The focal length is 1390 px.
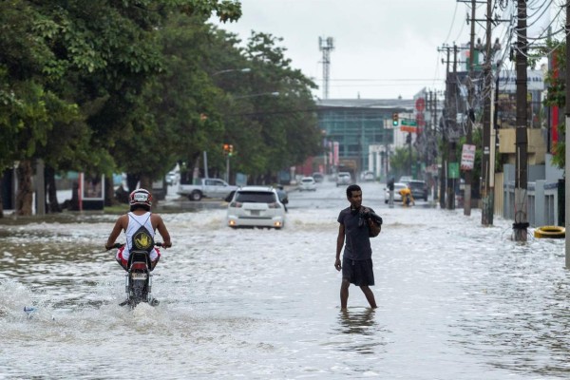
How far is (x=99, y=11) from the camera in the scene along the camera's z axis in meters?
37.9

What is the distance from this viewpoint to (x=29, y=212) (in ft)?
201

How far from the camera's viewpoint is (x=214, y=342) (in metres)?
14.6

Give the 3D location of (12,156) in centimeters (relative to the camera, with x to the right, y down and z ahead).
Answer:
(-918, -114, 4694)

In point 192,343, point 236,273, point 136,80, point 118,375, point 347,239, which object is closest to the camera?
point 118,375

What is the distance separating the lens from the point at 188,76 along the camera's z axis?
76.4 m

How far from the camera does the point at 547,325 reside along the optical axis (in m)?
16.7

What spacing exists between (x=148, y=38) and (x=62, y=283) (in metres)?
20.2

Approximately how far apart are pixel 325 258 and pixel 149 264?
48.4 ft

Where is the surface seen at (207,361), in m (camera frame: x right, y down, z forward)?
(-0.72, 1.60, 13.02)

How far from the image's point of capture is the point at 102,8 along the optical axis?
37812 mm

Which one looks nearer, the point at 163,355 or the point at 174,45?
the point at 163,355

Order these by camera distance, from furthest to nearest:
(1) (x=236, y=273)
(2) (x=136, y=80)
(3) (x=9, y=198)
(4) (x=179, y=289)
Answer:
(3) (x=9, y=198) → (2) (x=136, y=80) → (1) (x=236, y=273) → (4) (x=179, y=289)

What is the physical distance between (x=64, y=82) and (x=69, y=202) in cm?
3334

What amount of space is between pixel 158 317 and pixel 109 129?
113 ft

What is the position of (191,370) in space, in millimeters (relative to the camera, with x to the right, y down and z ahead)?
(-831, 1606, 12352)

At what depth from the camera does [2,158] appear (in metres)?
42.8

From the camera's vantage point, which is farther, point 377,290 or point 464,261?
point 464,261

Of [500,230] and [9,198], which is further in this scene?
[9,198]

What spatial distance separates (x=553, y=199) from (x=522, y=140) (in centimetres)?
1066

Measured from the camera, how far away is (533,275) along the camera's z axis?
2575 cm

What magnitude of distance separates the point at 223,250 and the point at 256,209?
12540 millimetres

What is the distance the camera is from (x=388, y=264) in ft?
94.9
